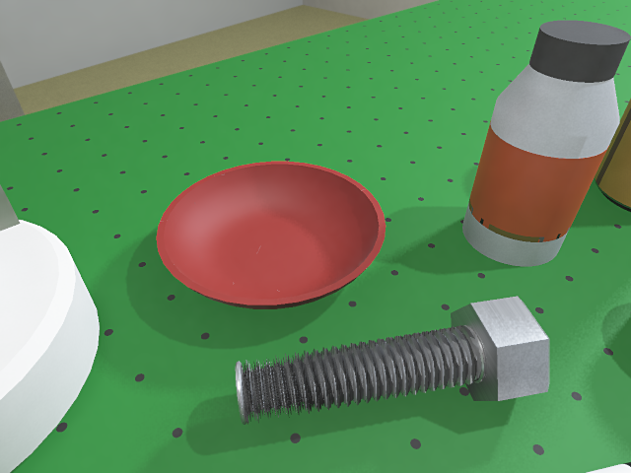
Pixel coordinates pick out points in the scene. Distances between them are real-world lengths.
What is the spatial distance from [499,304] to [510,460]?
4.9 cm

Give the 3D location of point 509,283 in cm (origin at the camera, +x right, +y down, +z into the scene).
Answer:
(8.6, 2.1, 19.9)

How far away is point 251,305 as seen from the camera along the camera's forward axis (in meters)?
0.16

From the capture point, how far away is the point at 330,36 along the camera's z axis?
472mm

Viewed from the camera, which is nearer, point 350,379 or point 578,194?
point 350,379

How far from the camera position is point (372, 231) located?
20.0cm

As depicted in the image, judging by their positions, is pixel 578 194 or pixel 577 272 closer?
pixel 578 194

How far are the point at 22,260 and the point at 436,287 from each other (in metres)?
0.16

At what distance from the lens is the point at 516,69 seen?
1.309ft

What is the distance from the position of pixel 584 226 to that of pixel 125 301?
0.740ft

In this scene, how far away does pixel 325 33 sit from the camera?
0.48m

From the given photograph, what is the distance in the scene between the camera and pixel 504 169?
0.19m

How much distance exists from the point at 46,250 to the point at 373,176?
17.2 centimetres

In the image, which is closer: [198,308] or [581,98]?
[581,98]

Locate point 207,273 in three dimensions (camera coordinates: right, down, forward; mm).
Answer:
(-47, 16, 195)

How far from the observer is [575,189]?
0.18 metres

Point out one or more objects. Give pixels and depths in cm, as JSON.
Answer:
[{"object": "bottle", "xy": [545, 143], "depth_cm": 16.9}]

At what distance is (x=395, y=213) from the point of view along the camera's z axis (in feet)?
0.78
